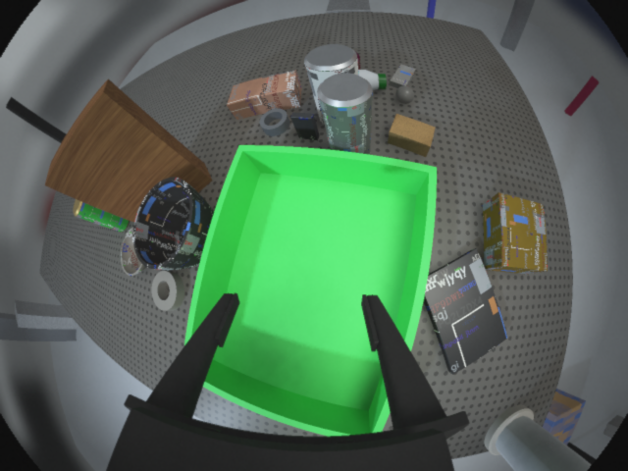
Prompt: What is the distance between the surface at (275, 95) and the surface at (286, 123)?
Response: 5.5 centimetres

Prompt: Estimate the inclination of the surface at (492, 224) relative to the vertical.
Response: 0°

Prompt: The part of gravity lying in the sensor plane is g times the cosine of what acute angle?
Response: 73°

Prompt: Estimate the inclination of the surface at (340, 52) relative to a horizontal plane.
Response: 0°

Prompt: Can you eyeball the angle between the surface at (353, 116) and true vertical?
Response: 0°

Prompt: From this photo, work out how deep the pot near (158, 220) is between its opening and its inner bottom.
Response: 8.3 centimetres

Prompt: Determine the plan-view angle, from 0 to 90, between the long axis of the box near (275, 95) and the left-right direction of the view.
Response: 0°

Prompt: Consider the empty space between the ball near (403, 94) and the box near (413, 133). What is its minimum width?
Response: 4.9 centimetres

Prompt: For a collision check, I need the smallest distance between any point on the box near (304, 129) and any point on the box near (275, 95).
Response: 6.4 centimetres

